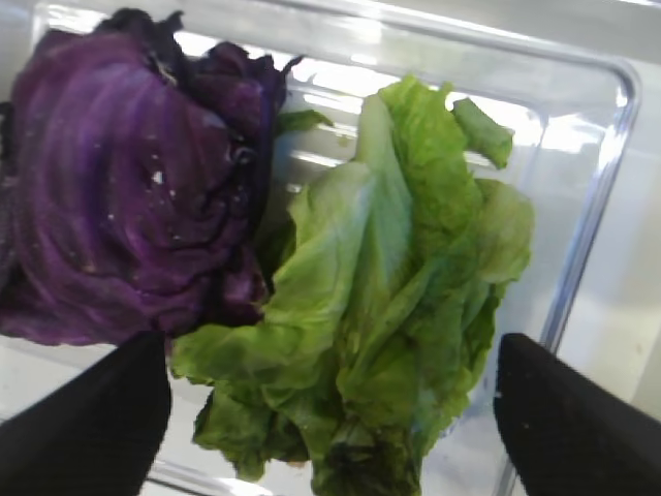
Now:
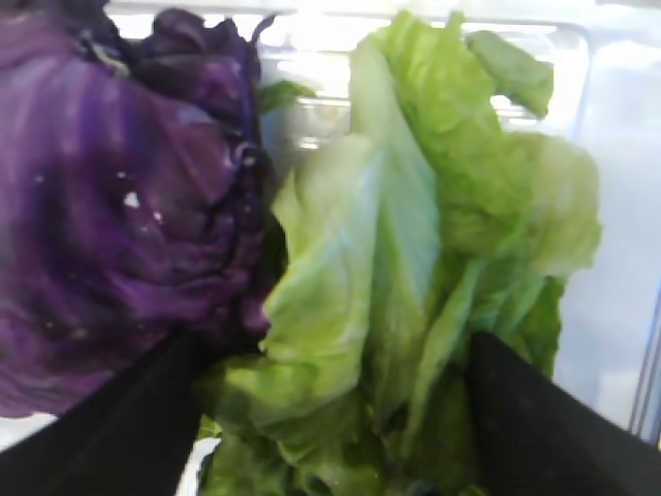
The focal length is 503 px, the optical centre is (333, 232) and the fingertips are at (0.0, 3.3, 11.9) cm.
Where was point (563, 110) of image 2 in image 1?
[517, 166]
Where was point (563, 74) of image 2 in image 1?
[523, 138]
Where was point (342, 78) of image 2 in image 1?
[355, 115]
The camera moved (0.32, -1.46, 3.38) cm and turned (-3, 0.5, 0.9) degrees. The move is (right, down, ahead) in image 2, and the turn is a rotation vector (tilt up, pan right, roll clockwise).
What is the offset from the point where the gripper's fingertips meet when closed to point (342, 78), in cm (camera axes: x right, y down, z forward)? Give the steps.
Same point in image 1: (355, 115)
Lens distortion: small
Without the rotation = (355, 115) rotated by (3, -0.5, -0.9) degrees = (349, 87)
Shift in y = 87 - 78 = 9 px, too small to triangulate
Depth ~ 12.9 cm
Right of the camera = (x - centre x) * depth / focal length = (342 - 333) * 12.9 / 503 = 0.2 cm
Down from the camera = (y - centre y) * depth / focal length = (78 - 232) * 12.9 / 503 = -3.9 cm
Offset = (right, down, depth) - fingertips = (0.2, -3.9, 12.9) - (0.0, 3.3, 11.9) = (0.2, -7.2, 1.0) cm
Would closing now pinch that exact spot? no
